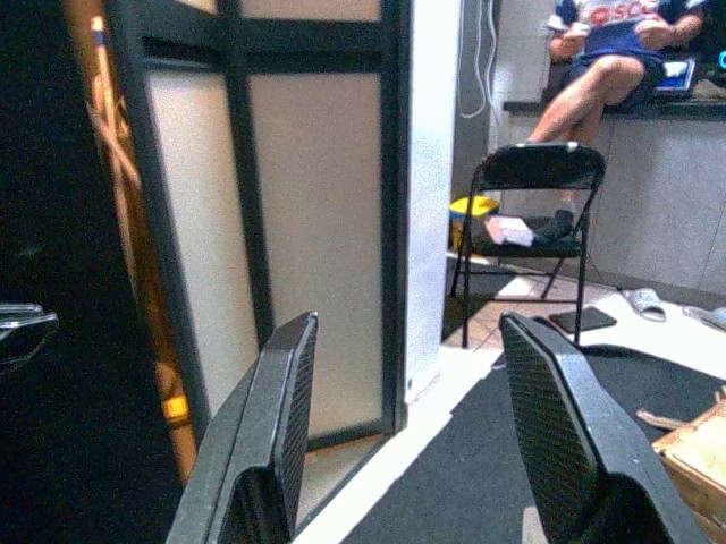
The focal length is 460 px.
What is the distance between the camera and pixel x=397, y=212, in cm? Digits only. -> 105.1
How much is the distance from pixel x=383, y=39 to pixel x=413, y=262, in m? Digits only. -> 0.503
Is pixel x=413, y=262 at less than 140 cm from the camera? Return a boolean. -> true
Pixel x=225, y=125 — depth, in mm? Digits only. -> 849
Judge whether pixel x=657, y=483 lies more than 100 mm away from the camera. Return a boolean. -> false
